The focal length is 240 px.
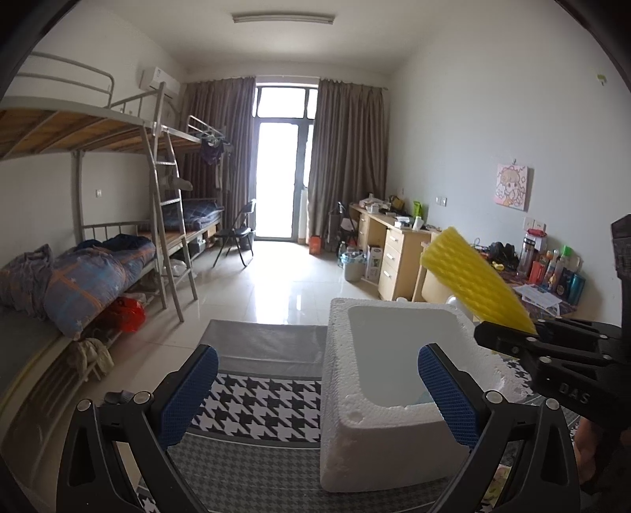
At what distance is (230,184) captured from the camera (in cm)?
328.9

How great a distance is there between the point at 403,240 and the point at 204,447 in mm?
1813

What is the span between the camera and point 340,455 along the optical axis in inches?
5.77

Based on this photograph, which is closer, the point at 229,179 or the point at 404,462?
the point at 404,462

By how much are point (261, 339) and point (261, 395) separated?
142 mm

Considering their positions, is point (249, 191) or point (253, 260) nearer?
point (253, 260)

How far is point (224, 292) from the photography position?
215.9cm

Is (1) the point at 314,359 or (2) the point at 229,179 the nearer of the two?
(1) the point at 314,359

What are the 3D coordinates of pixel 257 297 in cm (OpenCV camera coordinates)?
(-54.3, 20.8, 215.9)

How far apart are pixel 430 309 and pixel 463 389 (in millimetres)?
225

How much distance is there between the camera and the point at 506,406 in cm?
5.5

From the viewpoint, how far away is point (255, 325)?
1.627 feet

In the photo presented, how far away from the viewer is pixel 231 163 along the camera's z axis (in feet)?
10.424

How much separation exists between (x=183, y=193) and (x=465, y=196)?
3810 mm

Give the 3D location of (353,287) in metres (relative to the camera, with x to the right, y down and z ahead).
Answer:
(0.380, 0.137, 2.546)

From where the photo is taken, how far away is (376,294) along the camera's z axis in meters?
2.418

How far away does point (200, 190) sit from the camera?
10.892 ft

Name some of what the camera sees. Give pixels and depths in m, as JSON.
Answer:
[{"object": "foam box", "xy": [339, 379], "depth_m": 0.168}, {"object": "tabletop", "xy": [268, 407], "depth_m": 0.306}]
